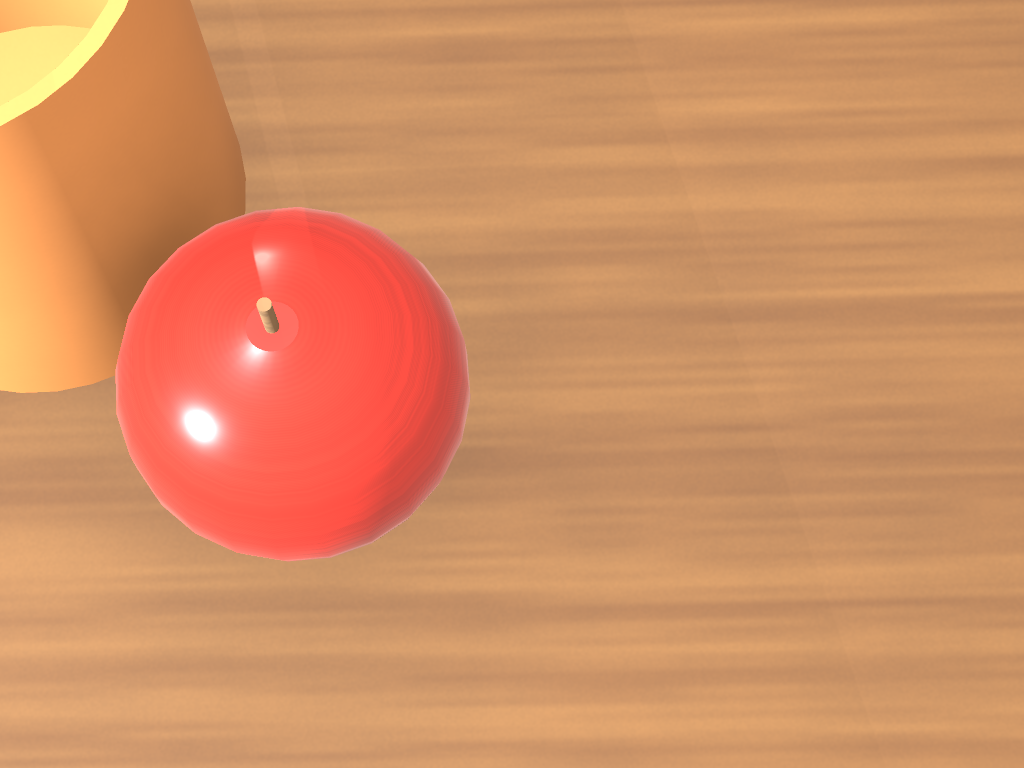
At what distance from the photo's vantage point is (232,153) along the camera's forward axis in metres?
0.55

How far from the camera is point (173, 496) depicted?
503 millimetres

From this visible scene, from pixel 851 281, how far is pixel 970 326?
2.4 cm

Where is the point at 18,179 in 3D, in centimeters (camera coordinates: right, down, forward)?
(-7.8, -3.2, 46.5)

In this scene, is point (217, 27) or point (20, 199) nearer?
point (20, 199)

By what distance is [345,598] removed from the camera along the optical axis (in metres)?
0.53

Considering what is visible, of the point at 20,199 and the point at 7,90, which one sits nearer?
the point at 20,199

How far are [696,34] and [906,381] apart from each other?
0.08 meters

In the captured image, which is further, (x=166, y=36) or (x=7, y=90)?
(x=7, y=90)

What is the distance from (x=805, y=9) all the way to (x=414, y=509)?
132mm

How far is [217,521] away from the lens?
0.50 meters

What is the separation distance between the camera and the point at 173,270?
0.50m

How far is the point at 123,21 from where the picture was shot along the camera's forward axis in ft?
1.49

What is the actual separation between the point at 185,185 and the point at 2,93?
0.232 feet

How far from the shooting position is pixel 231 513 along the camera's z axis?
497 millimetres

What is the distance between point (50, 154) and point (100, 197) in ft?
0.08

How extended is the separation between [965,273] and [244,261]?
0.14 metres

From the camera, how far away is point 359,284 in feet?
1.63

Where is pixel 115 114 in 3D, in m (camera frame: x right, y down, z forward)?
(-0.063, -0.043, 0.470)

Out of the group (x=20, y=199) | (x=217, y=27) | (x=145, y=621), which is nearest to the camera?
(x=20, y=199)

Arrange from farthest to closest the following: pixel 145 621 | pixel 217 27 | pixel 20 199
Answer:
pixel 217 27 > pixel 145 621 > pixel 20 199

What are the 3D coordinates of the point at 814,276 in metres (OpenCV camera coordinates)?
(0.057, -0.020, 0.550)

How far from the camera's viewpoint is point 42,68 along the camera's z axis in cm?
56.8
